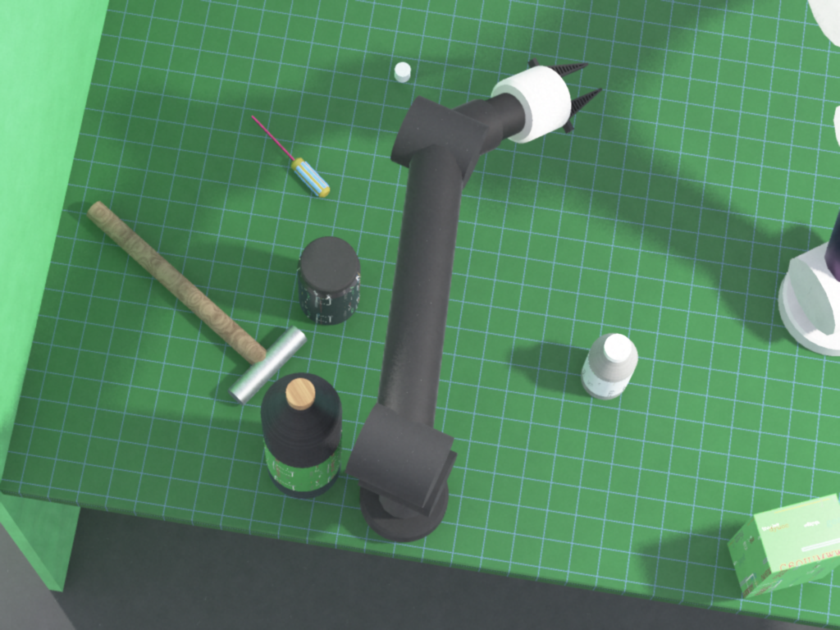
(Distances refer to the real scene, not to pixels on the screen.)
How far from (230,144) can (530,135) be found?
41.3 cm

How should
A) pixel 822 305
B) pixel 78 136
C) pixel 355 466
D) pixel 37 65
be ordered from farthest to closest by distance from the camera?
pixel 78 136, pixel 822 305, pixel 37 65, pixel 355 466

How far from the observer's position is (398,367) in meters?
2.14

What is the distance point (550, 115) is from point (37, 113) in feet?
1.90

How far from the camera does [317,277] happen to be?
2406mm

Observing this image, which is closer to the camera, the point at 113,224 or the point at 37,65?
the point at 37,65

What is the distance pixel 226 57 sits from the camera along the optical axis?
2626mm

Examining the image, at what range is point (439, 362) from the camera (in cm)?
216.4

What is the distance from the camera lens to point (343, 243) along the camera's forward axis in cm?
242.0

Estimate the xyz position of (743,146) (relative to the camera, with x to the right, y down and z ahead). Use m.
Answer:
(0.406, -0.211, 2.618)

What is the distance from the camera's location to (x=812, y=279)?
2422mm

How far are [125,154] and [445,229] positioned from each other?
1.747 feet

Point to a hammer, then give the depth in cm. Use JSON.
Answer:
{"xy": [204, 308], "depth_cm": 249.8}

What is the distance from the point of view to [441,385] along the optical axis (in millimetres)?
2507

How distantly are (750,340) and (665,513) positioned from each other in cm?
24.3

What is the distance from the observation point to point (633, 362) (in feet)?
7.96

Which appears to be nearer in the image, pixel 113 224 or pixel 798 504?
pixel 798 504

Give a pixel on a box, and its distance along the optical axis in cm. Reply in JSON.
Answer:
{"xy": [787, 545], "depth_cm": 230.0}

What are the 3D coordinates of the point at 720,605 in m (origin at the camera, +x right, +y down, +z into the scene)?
(0.351, 0.340, 2.441)
